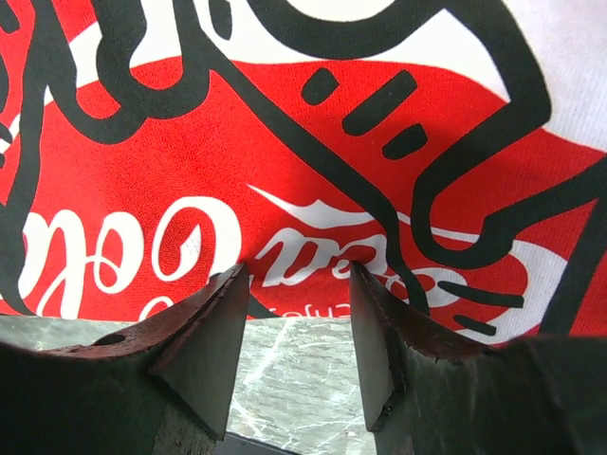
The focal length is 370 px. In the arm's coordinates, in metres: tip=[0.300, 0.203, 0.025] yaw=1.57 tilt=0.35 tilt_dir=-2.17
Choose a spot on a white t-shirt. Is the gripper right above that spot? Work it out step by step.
White t-shirt: at (285, 142)
Spot straight below the gripper: (297, 271)
Error right in the picture ≈ -0.002 m
Error up in the picture ≈ 0.057 m
Picture right, in the arm's axes = (cos(yaw), sin(yaw)) = (cos(1.57), sin(1.57)) = (0.001, 1.000)
Picture up, in the arm's axes = (-sin(yaw), cos(yaw)) = (-1.000, 0.001)
Move = error right × picture right + error up × picture up = -0.002 × (0.001, 1.000) + 0.057 × (-1.000, 0.001) = (-0.057, -0.002) m
Goal = tip + move = (0.300, 0.203) + (-0.057, -0.002) = (0.243, 0.201) m
Length of the move = √((-0.057)² + (-0.002)²) = 0.057 m
Lined up (within 0.02 m)? 0.057 ≥ 0.02, so no
